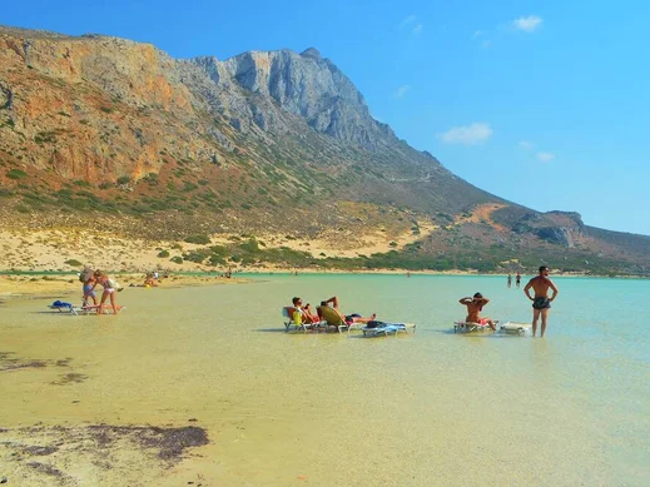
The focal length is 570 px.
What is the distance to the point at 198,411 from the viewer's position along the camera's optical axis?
310 inches

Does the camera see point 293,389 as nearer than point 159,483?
No

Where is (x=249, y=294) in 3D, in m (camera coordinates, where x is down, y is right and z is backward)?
(3.13, -4.57, -34.62)

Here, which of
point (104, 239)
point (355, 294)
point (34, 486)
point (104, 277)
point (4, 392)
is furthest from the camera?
point (104, 239)

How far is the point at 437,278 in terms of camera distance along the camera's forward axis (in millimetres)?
75231

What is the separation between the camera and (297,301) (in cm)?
1766

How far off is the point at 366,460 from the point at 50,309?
2020 centimetres

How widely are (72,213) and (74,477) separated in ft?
212

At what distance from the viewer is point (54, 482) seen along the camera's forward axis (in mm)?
5299

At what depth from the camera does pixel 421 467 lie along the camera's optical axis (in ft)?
19.2

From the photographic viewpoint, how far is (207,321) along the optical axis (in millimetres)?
19914

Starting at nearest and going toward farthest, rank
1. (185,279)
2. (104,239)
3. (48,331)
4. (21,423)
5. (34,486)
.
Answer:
(34,486) < (21,423) < (48,331) < (185,279) < (104,239)

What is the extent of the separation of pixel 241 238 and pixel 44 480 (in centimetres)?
7375

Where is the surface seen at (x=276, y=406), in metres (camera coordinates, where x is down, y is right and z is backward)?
(2.35, -0.70, -8.21)

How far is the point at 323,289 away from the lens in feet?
135

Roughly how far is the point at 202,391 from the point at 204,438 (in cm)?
253

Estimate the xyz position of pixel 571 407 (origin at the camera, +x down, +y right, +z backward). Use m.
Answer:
(2.40, 3.60, -8.28)

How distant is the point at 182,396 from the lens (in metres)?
8.74

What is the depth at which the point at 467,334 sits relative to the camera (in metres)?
16.7

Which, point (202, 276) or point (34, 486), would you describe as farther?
point (202, 276)

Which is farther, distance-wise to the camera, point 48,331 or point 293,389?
point 48,331

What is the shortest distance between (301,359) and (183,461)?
253 inches

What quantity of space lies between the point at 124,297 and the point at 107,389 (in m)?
23.4
